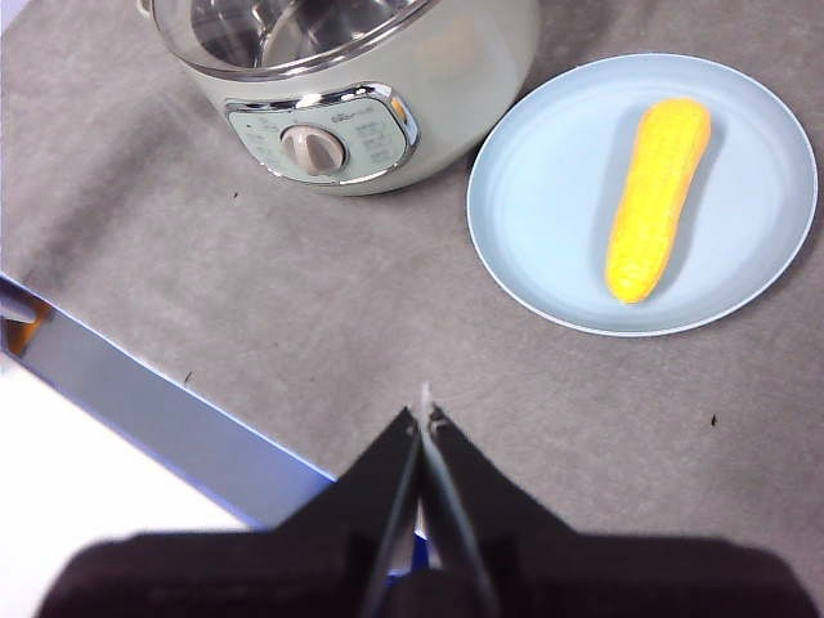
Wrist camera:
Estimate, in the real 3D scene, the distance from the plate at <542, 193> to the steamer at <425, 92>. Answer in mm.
around 107 mm
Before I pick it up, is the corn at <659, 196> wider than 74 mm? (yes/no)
no
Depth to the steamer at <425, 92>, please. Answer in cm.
around 34.8 cm
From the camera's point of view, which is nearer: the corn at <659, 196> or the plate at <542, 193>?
the corn
